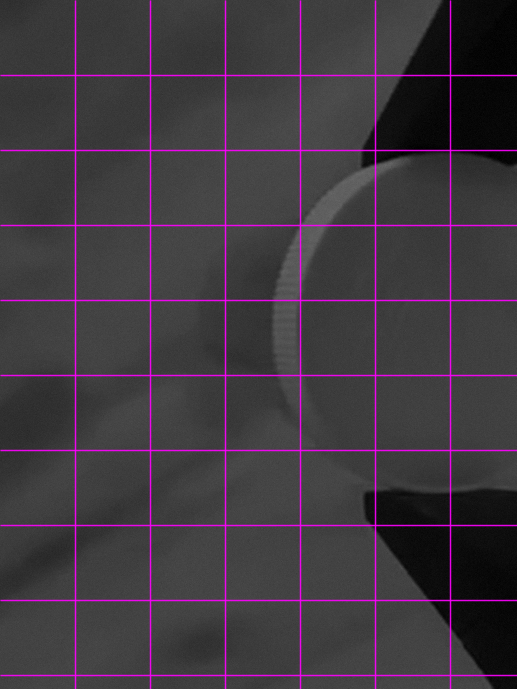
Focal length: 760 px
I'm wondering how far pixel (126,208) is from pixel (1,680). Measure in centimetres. 25.6
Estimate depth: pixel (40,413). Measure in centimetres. 37.1
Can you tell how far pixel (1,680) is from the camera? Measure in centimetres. 38.9
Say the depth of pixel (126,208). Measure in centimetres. 34.7
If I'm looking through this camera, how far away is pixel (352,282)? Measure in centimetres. 9.0
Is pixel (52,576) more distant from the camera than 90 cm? no
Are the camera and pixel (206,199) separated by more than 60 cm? no
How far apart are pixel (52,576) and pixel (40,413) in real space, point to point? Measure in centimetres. 8.3
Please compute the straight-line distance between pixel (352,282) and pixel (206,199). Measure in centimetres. 25.1
